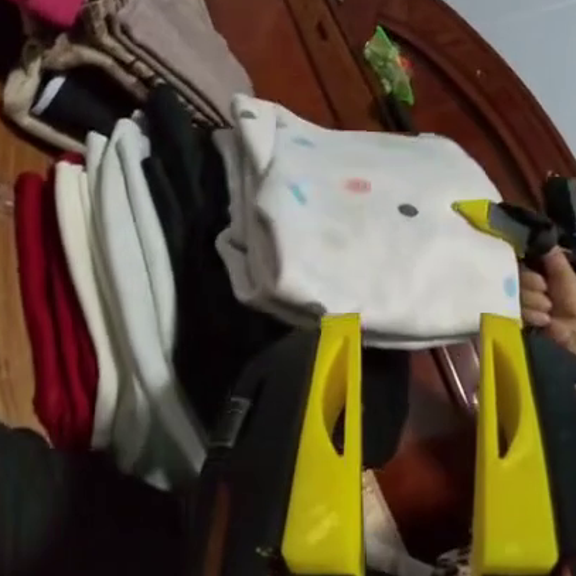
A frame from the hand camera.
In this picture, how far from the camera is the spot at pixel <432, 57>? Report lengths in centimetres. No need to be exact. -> About 102 centimeters.
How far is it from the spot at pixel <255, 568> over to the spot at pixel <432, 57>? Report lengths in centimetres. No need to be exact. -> About 126 centimeters.
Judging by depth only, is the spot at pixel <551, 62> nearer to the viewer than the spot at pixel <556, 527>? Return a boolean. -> False
